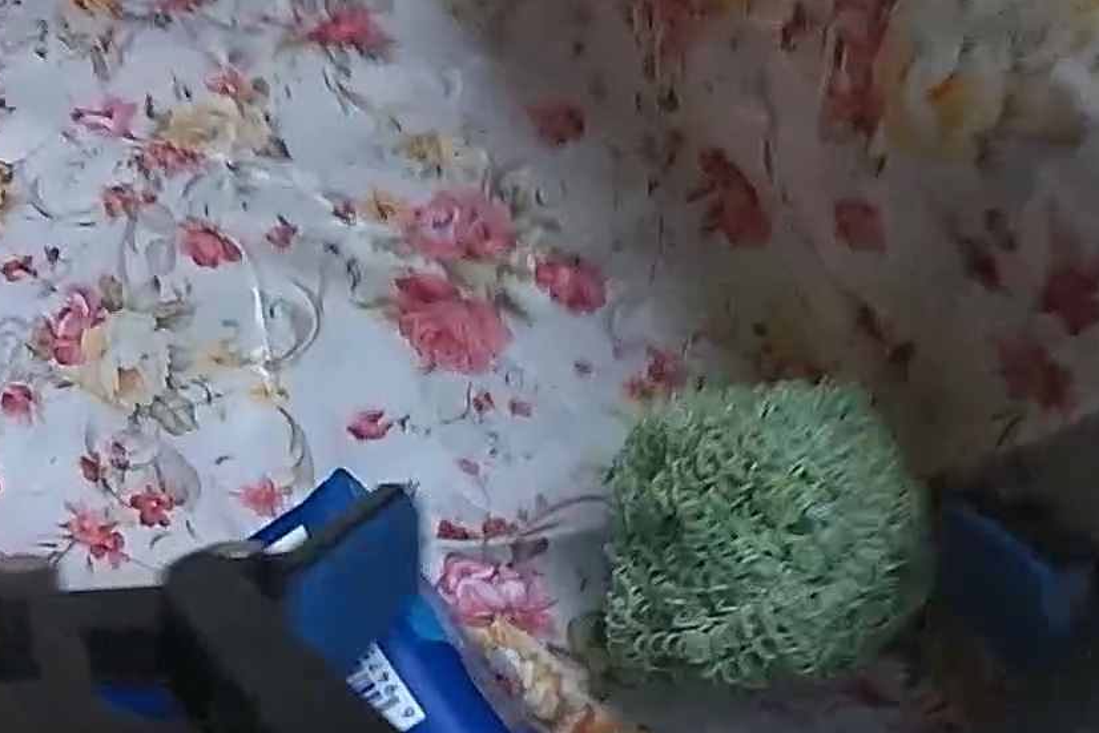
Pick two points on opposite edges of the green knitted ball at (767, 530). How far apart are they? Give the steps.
True size ≈ 5.2 cm
Opposite edges: (767, 386), (767, 683)
Size in the image = 683 - 386 = 297 px
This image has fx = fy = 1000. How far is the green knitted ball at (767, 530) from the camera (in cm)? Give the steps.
Distance = focal length × true size / size in the image = 1000 × 5.2 / 297 = 17.5 cm
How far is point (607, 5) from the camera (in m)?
0.264
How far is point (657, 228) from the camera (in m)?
0.251
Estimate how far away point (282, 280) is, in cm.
24.1
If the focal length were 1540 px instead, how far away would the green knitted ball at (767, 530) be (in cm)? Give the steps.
Distance = focal length × true size / size in the image = 1540 × 5.2 / 297 = 27.0 cm
